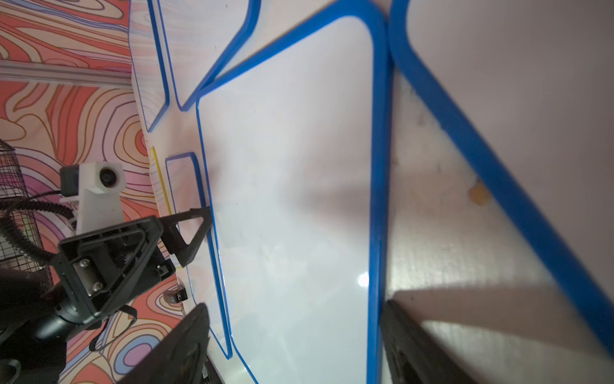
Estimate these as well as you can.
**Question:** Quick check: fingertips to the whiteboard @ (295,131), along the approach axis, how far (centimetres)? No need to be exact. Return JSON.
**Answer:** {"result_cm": 6}

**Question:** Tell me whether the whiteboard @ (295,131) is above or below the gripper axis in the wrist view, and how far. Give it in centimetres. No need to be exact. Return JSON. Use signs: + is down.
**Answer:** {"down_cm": -6}

